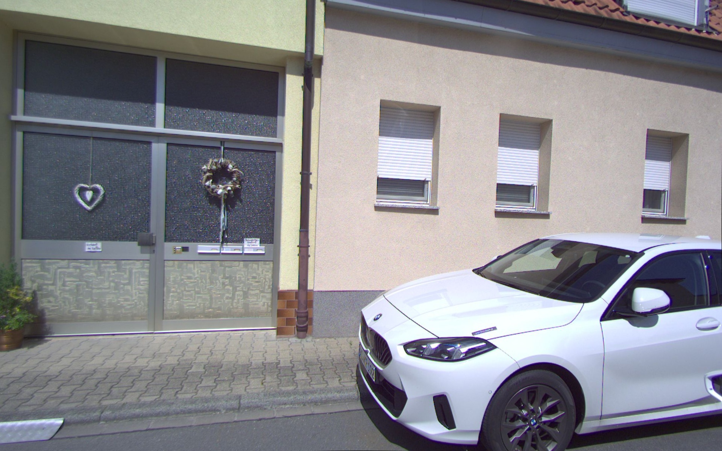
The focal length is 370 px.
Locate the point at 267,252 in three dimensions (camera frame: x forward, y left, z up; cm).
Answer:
(475, 123, -30)

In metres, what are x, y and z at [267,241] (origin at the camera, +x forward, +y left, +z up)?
(4.73, 1.23, -0.16)

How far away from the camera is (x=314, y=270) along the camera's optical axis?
4.55m

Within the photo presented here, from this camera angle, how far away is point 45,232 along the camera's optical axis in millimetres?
4658

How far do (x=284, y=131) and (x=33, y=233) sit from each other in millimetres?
3317

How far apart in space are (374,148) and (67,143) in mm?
3932

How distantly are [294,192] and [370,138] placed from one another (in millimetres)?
1149

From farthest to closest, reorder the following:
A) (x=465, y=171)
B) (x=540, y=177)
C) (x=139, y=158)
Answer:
(x=540, y=177)
(x=465, y=171)
(x=139, y=158)

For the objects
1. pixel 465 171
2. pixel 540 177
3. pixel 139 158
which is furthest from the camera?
pixel 540 177

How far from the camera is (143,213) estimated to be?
4356 mm

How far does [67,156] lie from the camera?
16.7 feet

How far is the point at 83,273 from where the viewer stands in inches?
167

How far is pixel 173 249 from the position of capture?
4.51m

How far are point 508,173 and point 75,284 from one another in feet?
18.7

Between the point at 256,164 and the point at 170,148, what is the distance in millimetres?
995

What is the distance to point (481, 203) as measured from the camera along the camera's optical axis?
5.07 meters

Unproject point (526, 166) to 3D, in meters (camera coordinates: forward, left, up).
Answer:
(5.54, -2.44, 0.88)

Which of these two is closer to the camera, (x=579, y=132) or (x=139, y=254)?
(x=139, y=254)

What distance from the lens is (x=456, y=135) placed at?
16.1 ft

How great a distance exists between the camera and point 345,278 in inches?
182

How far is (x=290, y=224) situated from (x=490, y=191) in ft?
8.91

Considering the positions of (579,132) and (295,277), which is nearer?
(295,277)

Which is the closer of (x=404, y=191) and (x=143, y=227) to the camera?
(x=143, y=227)
